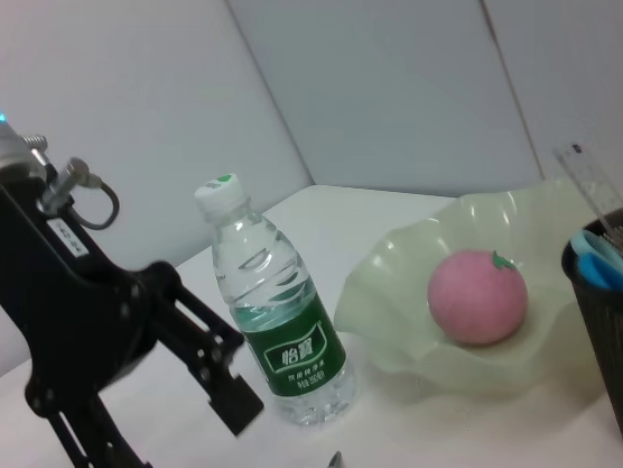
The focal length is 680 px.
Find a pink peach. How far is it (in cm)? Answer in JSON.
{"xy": [476, 295], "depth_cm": 43.8}
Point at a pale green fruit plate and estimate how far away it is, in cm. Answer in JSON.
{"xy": [407, 267], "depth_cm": 53.0}
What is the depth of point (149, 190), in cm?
87.1
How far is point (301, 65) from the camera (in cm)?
82.4
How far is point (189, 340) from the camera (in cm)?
30.4
